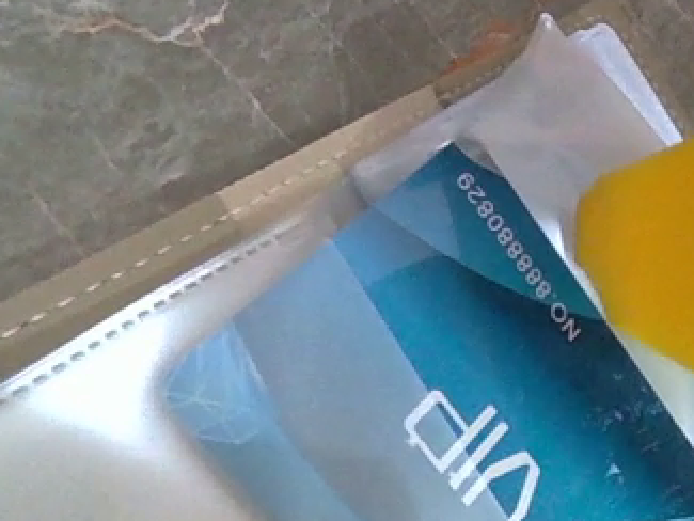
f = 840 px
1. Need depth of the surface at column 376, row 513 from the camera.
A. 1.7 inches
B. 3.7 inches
B. 3.7 inches
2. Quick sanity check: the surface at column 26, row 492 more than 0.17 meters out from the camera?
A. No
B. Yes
A. No
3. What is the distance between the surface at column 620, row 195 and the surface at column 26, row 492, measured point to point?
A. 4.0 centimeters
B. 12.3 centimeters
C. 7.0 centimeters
C. 7.0 centimeters
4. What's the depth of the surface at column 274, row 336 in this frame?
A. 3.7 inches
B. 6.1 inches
A. 3.7 inches
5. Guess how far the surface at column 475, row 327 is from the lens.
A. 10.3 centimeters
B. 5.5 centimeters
A. 10.3 centimeters
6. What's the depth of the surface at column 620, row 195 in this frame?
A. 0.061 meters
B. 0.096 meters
B. 0.096 meters
